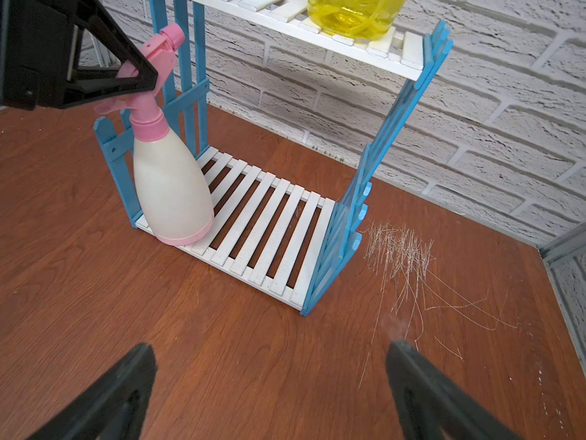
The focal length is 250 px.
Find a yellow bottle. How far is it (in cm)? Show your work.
Location: (355, 19)
Opposite edges: (311, 20), (393, 20)
Size in pixels = 393 − 311 = 82 px
Actual size ≈ 7.6 cm
Distance from the camera = focal length × actual size / size in pixels = 250 × 7.6 / 82 = 23.2 cm
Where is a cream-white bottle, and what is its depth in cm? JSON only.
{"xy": [169, 179], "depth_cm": 28.6}
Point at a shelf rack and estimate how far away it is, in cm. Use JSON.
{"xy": [411, 55], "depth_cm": 22.6}
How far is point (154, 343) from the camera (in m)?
0.304
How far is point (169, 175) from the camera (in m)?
0.284
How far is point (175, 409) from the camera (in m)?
0.269
